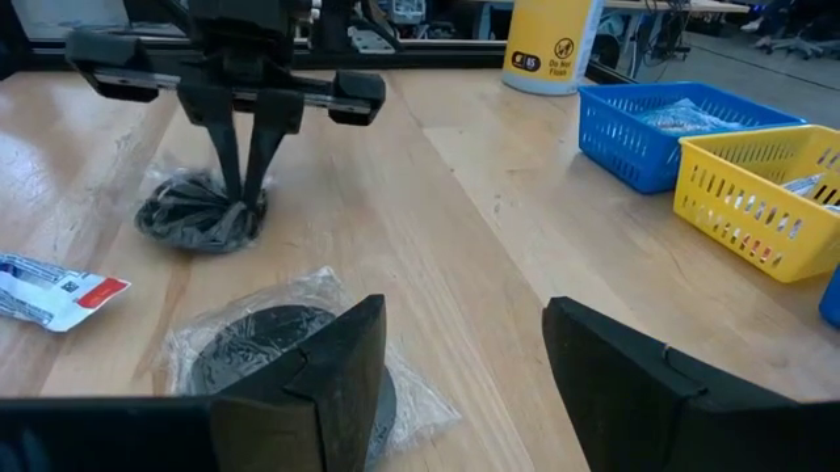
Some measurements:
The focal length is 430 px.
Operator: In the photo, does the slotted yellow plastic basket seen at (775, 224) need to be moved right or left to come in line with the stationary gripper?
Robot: Left.
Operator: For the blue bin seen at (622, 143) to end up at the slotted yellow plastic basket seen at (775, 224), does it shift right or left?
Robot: Right.
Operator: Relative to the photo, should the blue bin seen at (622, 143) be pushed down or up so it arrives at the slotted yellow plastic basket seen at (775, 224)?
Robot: Down.
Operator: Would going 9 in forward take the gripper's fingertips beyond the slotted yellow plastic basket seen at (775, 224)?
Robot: Yes.
